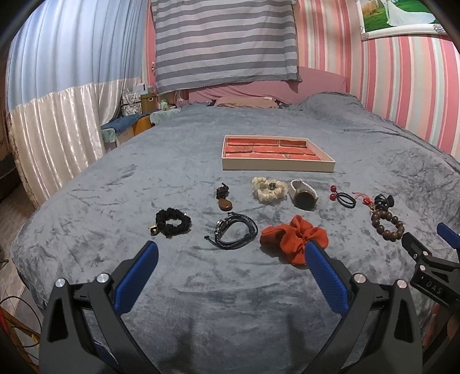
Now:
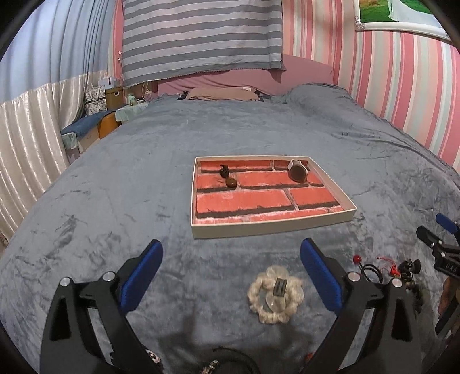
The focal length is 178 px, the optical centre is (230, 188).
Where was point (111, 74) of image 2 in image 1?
[145, 81]
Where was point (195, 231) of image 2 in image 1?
[223, 163]
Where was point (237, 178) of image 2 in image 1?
[253, 148]
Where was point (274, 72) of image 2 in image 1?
[292, 83]
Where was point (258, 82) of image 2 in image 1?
[277, 92]
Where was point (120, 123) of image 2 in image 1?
[154, 124]
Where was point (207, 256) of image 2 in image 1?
[230, 176]
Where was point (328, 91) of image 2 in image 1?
[339, 98]
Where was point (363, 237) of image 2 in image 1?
[341, 181]
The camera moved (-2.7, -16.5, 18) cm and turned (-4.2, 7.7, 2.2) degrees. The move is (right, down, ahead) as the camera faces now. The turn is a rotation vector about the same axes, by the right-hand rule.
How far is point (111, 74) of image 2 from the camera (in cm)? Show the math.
Same point in image 1: (145, 81)
Lens distortion: too large to triangulate
Depth ≈ 148.1 cm
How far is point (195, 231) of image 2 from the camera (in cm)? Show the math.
Same point in image 1: (223, 163)
Lens distortion: small
Corrected for the turn = (223, 163) rotated by (4.2, -7.7, -2.2) degrees = (197, 150)
Shift in y = 150 − 231 = -81 px
Pixels from centre = 150 − 188 = -38 px
Depth = (focal length × move down − pixels from centre × move ahead) / shift = (178 × (-16.5) − (-38) × 18) / (-81) = (-2937 − (-684)) / (-81) = -2253 / (-81) = 27.8 cm
